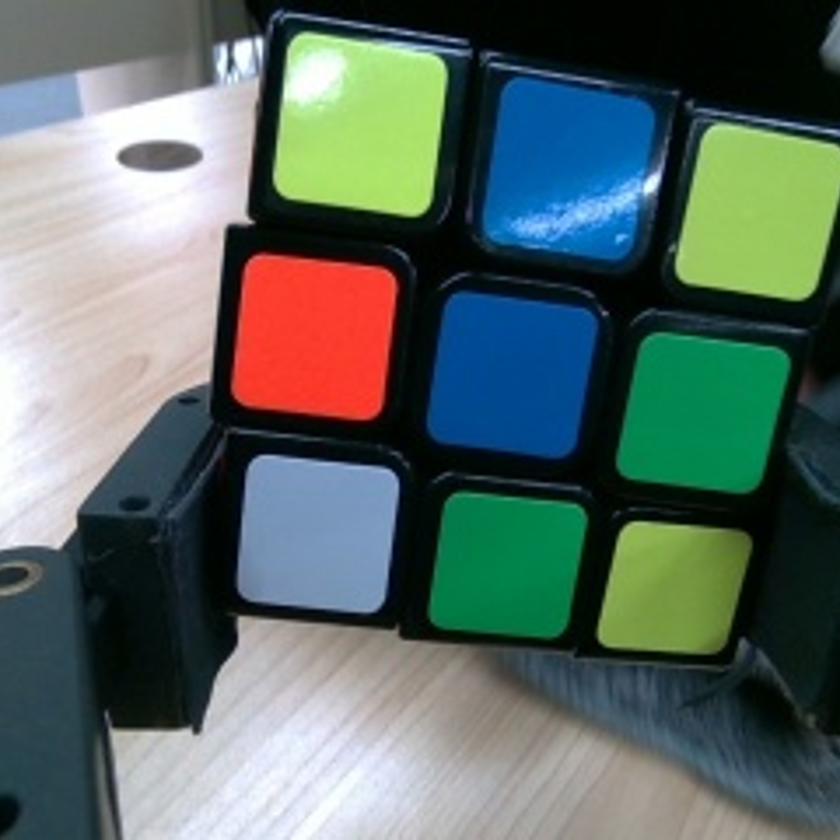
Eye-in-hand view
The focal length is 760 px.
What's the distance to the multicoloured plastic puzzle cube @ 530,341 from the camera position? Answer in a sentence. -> The multicoloured plastic puzzle cube @ 530,341 is at a depth of 8.0 centimetres.
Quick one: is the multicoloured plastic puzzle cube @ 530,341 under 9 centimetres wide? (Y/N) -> Y
